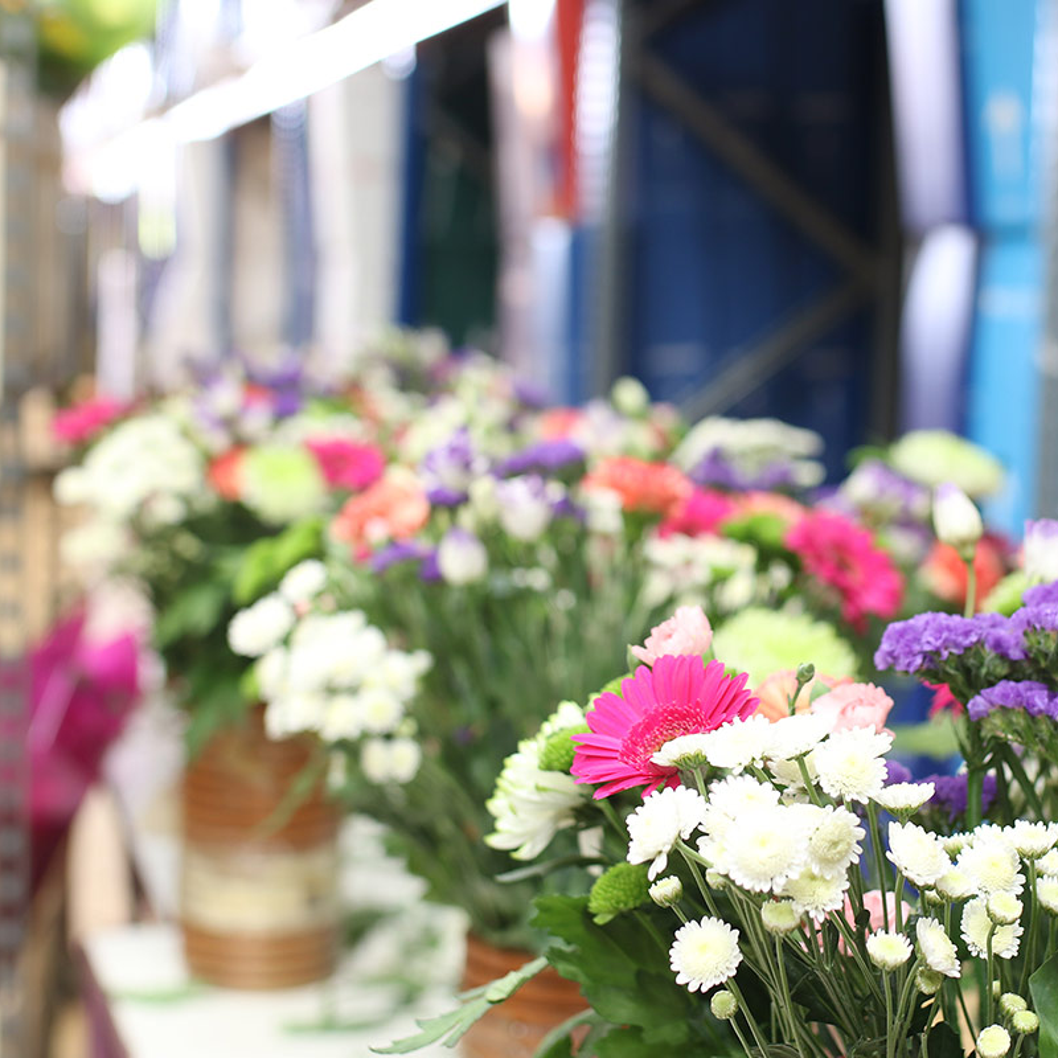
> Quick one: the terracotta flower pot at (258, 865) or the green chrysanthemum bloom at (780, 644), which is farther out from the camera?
The terracotta flower pot
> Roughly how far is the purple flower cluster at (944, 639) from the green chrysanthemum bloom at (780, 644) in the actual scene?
232 mm
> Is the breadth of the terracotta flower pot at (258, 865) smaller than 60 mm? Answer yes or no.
No
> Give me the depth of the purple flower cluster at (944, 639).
950 mm
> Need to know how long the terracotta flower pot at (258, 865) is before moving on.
217 mm
